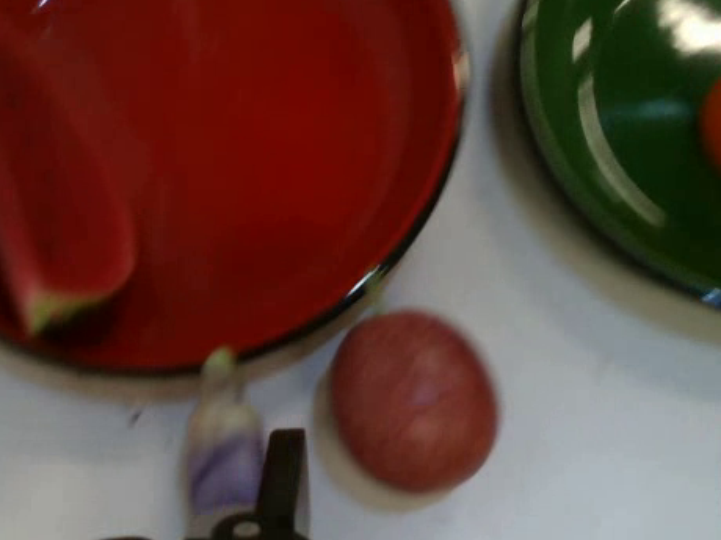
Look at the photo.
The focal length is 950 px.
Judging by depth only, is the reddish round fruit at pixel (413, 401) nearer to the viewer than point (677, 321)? yes
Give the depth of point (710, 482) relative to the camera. 364 millimetres
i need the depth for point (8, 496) 373 millimetres
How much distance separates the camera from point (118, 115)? 424 millimetres
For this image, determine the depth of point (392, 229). 374 millimetres
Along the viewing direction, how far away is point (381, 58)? 421 millimetres
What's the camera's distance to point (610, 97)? 417 millimetres
